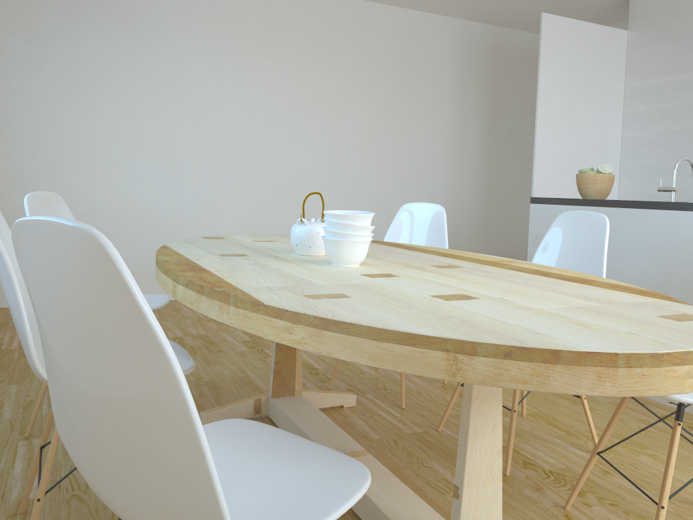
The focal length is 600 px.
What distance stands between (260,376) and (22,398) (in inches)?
41.5

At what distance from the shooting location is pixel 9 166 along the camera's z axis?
14.2ft

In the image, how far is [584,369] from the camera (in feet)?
2.90

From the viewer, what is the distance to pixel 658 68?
4.77 meters

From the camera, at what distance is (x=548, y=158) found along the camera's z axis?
15.7 feet

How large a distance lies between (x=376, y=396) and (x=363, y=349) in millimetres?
1895

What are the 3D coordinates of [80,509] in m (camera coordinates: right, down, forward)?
(-0.77, 0.72, 1.78)

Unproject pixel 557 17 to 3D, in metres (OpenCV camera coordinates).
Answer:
(1.68, -1.92, 4.66)

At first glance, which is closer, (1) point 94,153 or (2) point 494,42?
(1) point 94,153

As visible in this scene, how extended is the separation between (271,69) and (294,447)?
175 inches

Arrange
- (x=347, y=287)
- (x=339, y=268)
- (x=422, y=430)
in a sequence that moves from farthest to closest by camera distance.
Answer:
(x=422, y=430), (x=339, y=268), (x=347, y=287)

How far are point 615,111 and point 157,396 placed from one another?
522 centimetres

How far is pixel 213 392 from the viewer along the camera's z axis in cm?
280

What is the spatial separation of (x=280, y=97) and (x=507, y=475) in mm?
3910

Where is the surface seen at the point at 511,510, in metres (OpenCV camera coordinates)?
(0.50, 0.75, 1.86)

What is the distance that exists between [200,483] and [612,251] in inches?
112

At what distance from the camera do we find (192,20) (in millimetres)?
4752

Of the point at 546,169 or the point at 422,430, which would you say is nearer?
the point at 422,430

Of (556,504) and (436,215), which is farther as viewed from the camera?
(436,215)

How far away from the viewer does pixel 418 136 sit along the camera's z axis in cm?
580

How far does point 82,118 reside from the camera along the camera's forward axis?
4499 mm

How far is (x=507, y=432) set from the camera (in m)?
2.46

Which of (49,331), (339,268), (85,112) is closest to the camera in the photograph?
(49,331)
